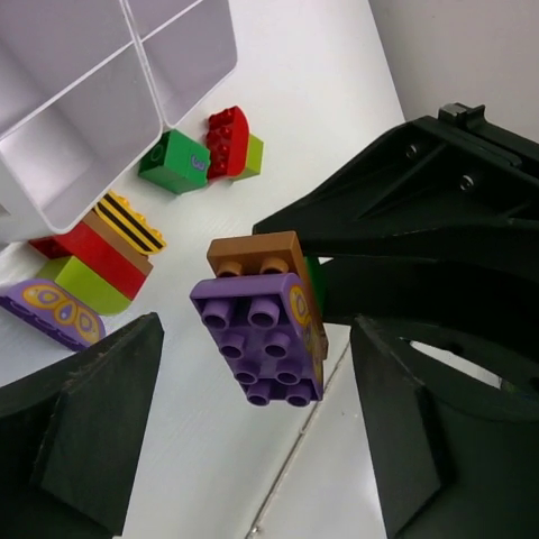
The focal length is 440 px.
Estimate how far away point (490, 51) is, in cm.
67.1
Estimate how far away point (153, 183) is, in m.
0.33
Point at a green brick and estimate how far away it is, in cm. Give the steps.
Position in the image: (69, 272)
Opposite edges: (47, 262), (125, 308)
Apparent size = sqrt((125 - 47)^2 + (308 - 262)^2) = 91 px
Real size: about 5.3 cm
Depth = focal length * real size / apparent size = 440 * 5.3 / 91 = 25.6 cm
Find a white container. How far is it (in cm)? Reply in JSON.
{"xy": [38, 168], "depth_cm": 26.5}
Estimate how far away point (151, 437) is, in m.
0.31
